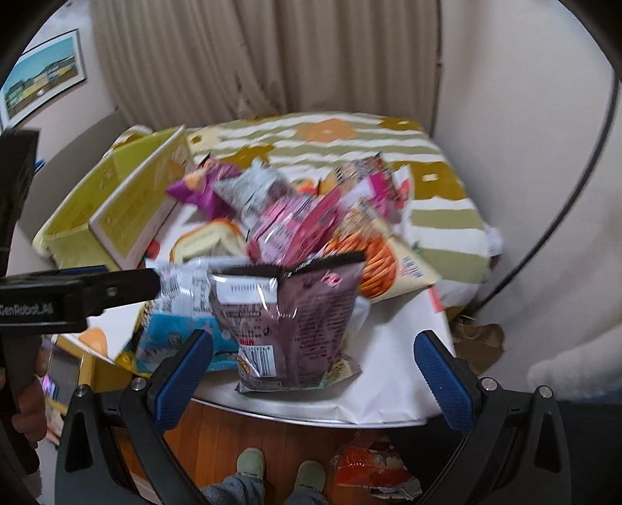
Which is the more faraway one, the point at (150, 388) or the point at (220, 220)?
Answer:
point at (220, 220)
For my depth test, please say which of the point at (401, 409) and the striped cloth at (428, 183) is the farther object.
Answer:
striped cloth at (428, 183)
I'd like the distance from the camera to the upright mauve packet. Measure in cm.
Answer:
14.1
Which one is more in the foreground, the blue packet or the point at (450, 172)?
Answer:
blue packet
